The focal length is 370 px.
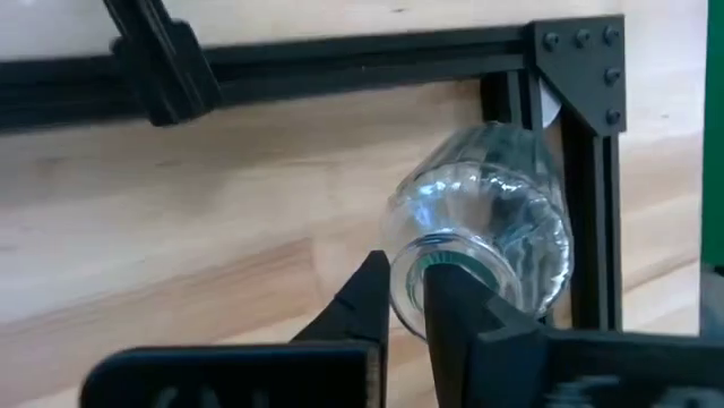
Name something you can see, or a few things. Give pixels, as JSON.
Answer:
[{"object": "clear vase", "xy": [488, 227]}]

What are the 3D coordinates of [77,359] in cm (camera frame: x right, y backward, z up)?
(-11.5, -14.3, -6.1)

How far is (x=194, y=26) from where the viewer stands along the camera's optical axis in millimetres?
142

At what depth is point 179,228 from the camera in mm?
149

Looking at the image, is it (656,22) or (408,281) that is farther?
(656,22)

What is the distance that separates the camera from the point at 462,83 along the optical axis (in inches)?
7.39

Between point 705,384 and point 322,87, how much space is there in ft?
0.461

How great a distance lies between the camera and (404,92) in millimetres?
177

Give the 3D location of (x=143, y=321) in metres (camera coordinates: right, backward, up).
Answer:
(-0.093, -0.149, -0.048)

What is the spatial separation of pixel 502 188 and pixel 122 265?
14.4cm

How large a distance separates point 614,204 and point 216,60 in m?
0.223

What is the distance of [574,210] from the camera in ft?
0.711

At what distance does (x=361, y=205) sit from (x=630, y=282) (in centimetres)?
20.7

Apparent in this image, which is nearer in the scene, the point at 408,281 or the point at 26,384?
the point at 408,281

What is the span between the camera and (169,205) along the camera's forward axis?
14.7 centimetres

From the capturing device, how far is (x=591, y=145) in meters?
0.203

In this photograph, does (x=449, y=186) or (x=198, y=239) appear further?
(x=198, y=239)

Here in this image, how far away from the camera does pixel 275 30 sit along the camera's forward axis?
153 mm
